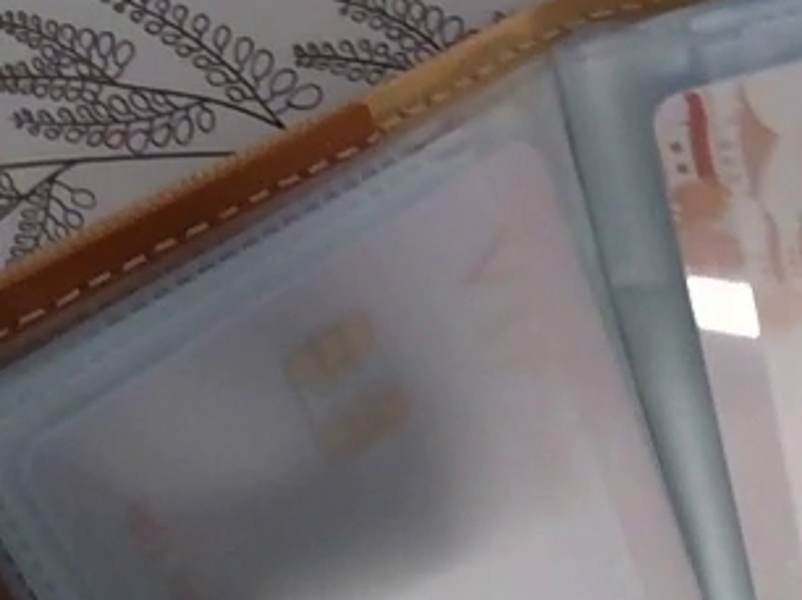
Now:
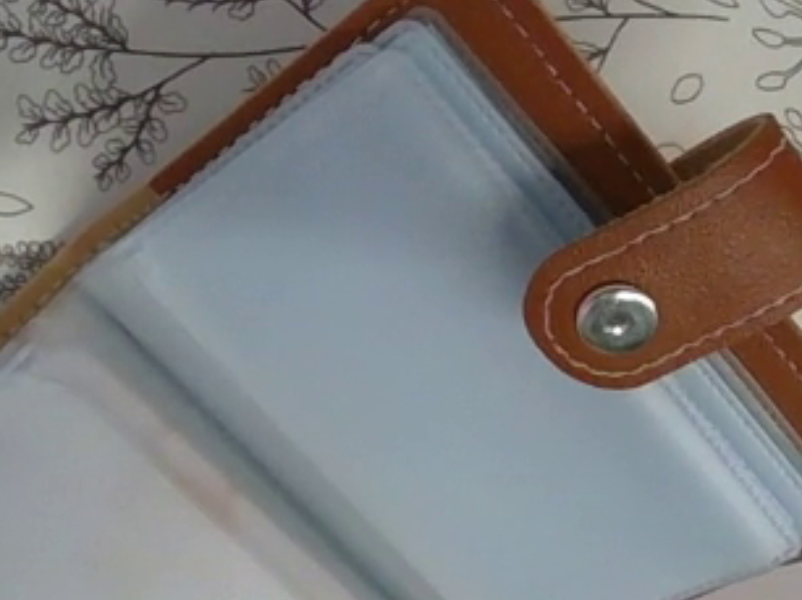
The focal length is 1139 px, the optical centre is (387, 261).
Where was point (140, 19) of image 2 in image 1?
out of view
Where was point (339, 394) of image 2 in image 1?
out of view
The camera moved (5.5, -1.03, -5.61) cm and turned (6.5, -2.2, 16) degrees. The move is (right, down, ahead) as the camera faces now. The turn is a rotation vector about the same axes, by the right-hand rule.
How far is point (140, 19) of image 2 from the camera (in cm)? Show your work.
Same point in image 1: out of view, so can't triangulate
Depth by eye ≈ 16.9 cm
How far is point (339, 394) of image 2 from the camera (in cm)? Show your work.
Same point in image 1: out of view, so can't triangulate
Depth by eye ≈ 16.2 cm
